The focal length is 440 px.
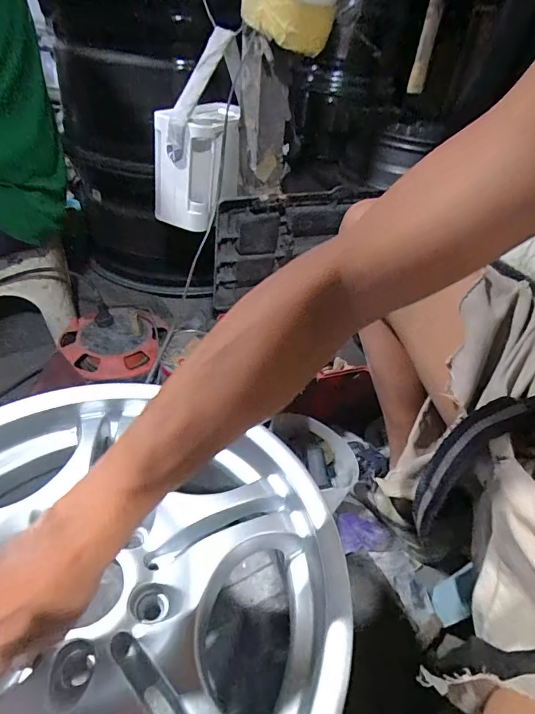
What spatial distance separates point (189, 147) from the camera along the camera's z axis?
60.3 centimetres

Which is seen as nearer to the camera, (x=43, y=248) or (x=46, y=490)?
(x=46, y=490)

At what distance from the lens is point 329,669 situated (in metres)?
0.34

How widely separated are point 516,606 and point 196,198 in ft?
2.22

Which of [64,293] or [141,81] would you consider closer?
[141,81]

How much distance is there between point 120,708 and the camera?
0.32 meters

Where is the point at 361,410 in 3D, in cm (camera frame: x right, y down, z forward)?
(18.0, 10.3, 84.0)

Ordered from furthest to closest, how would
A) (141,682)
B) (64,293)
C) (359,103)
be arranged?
(359,103), (64,293), (141,682)

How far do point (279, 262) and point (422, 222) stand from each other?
528 millimetres

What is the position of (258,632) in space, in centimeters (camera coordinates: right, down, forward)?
(-1.1, 33.4, 53.2)

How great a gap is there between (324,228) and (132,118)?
1.353 feet

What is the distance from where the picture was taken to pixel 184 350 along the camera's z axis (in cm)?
71.6

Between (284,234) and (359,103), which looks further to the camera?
(359,103)

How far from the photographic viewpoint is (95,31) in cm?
70.9

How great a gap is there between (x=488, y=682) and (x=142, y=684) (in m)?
0.26

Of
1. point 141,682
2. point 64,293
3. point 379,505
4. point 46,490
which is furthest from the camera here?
point 64,293

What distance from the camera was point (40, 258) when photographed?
75.8cm

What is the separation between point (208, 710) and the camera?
0.32 metres

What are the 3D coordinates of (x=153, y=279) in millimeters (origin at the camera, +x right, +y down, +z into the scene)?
(-270, -183, 1041)

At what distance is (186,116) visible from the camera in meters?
0.59

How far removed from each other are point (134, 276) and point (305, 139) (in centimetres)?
62.1

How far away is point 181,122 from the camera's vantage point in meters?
0.59

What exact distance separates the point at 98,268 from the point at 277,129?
60.2cm
